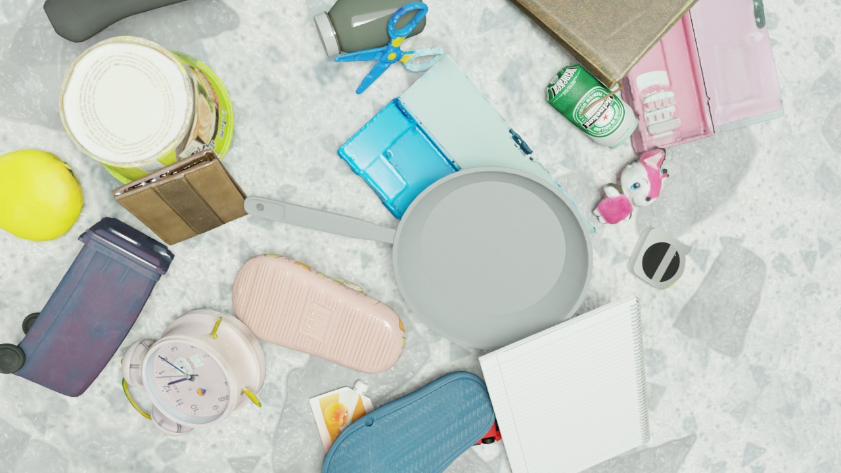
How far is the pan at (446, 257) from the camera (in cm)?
62.2
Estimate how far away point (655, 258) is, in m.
0.717
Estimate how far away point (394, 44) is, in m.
0.626
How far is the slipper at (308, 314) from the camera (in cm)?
63.8
